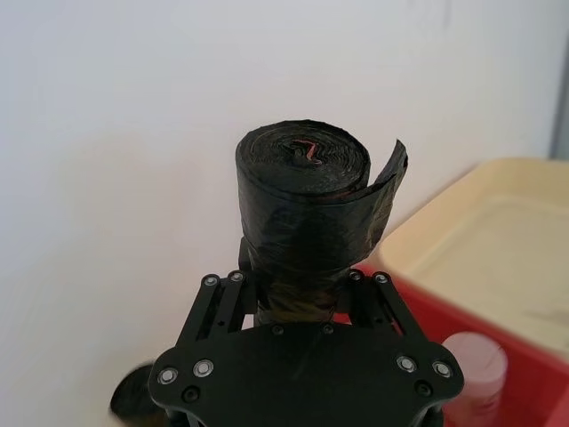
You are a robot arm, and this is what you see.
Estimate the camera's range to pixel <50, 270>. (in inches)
It's 9.3 in away.
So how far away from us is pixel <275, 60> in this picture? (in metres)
Close to 0.310 m.
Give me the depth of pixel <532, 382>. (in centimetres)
31.1 cm, roughly.
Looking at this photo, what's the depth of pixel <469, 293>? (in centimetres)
48.0 cm or so.
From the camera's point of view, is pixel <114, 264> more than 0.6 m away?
no
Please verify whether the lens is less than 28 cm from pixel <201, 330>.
yes
